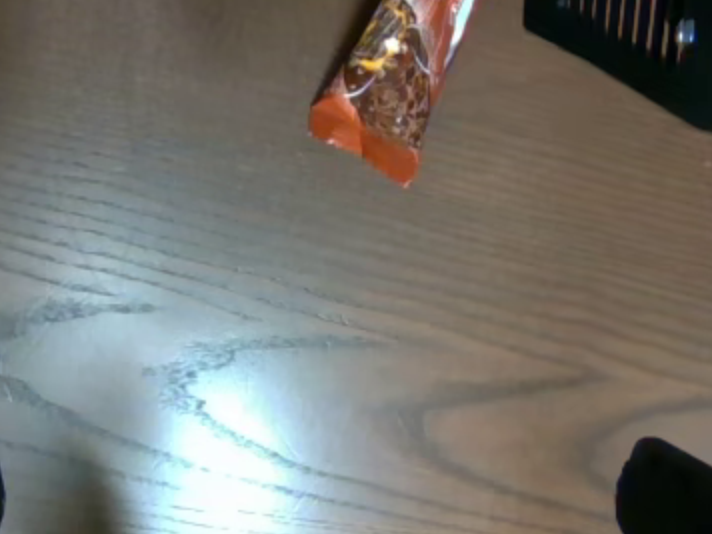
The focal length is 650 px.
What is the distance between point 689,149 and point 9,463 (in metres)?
0.345

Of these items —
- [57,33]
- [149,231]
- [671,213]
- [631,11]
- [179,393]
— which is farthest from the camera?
[671,213]

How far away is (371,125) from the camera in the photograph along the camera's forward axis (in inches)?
9.98

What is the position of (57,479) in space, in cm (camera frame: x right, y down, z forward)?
(-13.8, 9.7, 29.1)

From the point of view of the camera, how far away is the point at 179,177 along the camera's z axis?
10.42 inches

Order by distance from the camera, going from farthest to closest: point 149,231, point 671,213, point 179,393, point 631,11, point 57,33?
point 671,213 → point 179,393 → point 149,231 → point 57,33 → point 631,11

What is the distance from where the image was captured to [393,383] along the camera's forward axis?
12.38 inches

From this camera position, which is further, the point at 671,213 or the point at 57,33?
the point at 671,213

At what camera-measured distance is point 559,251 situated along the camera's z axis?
0.314 meters

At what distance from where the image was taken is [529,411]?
33.5cm

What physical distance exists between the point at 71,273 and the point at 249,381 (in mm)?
92

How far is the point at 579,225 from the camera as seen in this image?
0.313 metres

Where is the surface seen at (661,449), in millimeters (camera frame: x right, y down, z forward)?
(40, 24, 90)

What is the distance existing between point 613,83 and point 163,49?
0.645ft

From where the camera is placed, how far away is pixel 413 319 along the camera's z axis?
307mm

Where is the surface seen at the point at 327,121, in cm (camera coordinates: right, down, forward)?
(-1.2, -5.9, 26.1)

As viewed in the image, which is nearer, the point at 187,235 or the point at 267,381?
the point at 187,235

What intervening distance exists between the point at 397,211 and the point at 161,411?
14.0 centimetres

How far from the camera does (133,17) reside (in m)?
0.244

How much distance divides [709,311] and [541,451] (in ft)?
0.362

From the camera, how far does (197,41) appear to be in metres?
0.251

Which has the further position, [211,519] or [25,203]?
[211,519]

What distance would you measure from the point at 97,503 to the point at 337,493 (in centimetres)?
11.4
